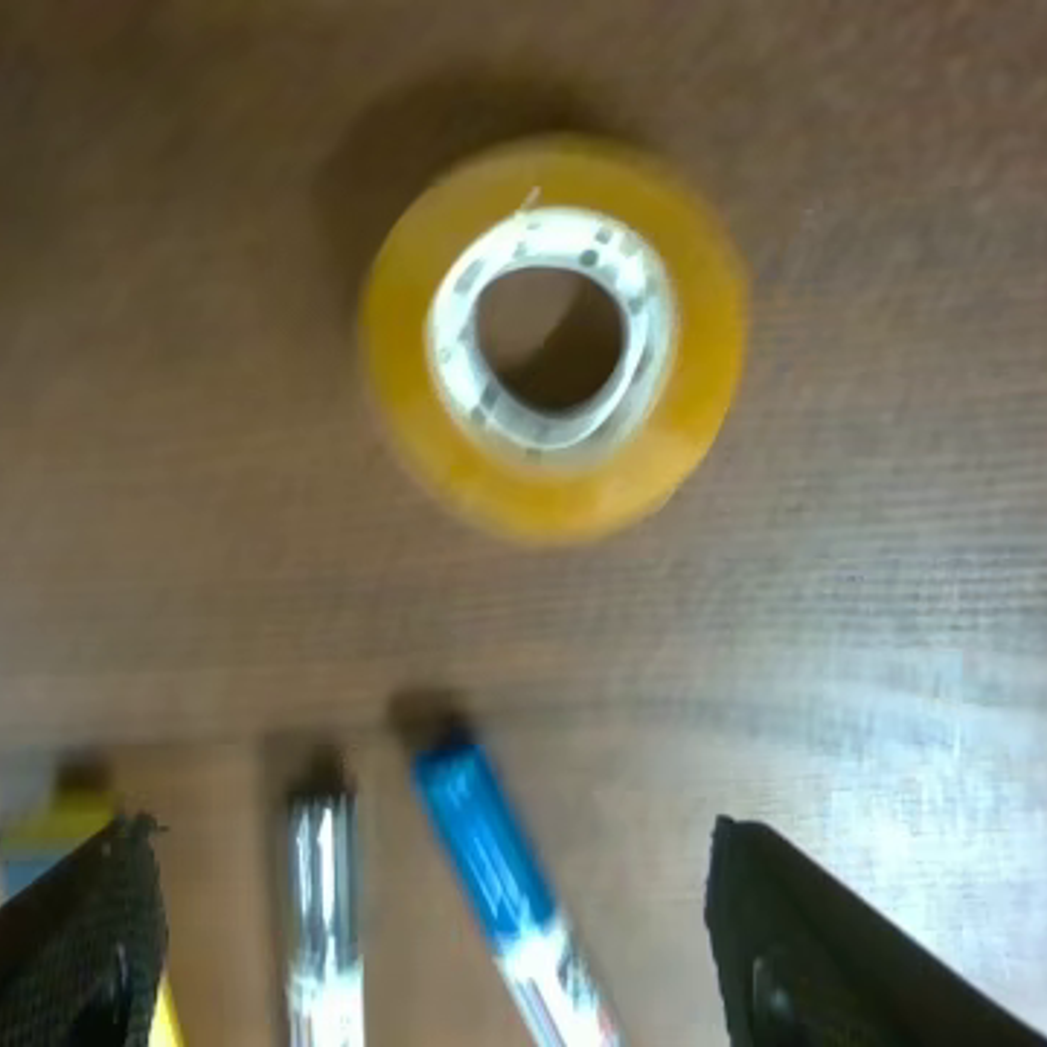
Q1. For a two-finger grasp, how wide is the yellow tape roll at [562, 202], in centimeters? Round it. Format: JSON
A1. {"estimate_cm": 6}

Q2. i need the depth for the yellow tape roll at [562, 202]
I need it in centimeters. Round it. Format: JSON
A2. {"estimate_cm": 13}

